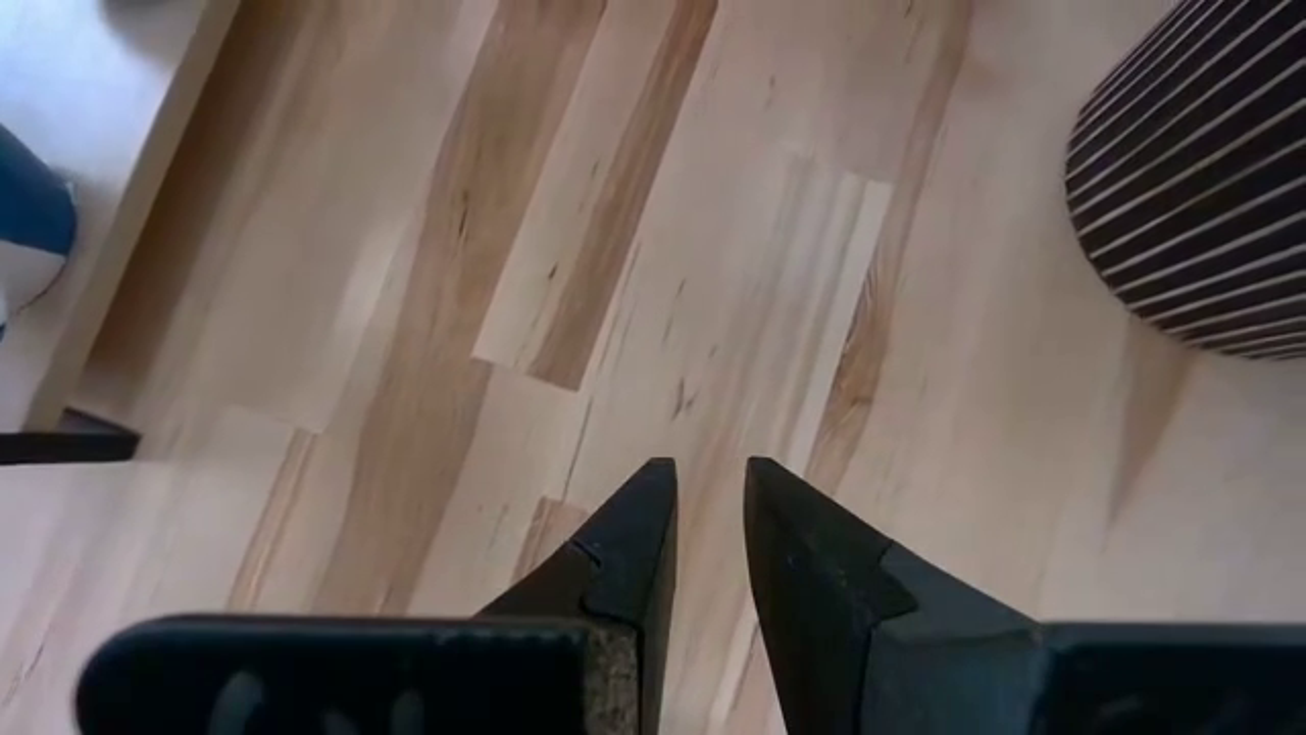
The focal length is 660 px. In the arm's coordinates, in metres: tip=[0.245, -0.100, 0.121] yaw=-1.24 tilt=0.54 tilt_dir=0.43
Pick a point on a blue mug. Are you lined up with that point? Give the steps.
Blue mug: pixel (37, 213)
Spot straight below the gripper: (709, 495)
Gap right in the image ≈ -0.211 m
Gap up in the image ≈ 0.087 m
Image right, in the arm's axes = (cos(yaw), sin(yaw)) = (cos(-1.24), sin(-1.24)) = (0.325, -0.946)
Image up, in the arm's axes = (-sin(yaw), cos(yaw)) = (0.946, 0.325)
Move = gap right * image right + gap up * image up = -0.211 * (0.325, -0.946) + 0.087 * (0.946, 0.325) = (0.014, 0.228) m
Goal = tip + move = (0.245, -0.100) + (0.014, 0.228) = (0.259, 0.128) m
Length of the move = sqrt(0.014^2 + 0.228^2) = 0.228 m
Lined up (within 0.02 m)? 0.228 >= 0.02, so no
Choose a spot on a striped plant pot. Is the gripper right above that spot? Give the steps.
Striped plant pot: pixel (1186, 162)
Spot straight below the gripper: (709, 495)
Gap right in the image ≈ 0.136 m
Gap up in the image ≈ 0.092 m
Image right, in the arm's axes = (cos(yaw), sin(yaw)) = (cos(-1.24), sin(-1.24)) = (0.325, -0.946)
Image up, in the arm's axes = (-sin(yaw), cos(yaw)) = (0.946, 0.325)
Move = gap right * image right + gap up * image up = 0.136 * (0.325, -0.946) + 0.092 * (0.946, 0.325) = (0.131, -0.099) m
Goal = tip + move = (0.245, -0.100) + (0.131, -0.099) = (0.376, -0.199) m
Length of the move = sqrt(0.131^2 + (-0.099)^2) = 0.164 m
Lined up (within 0.02 m)? 0.164 >= 0.02, so no
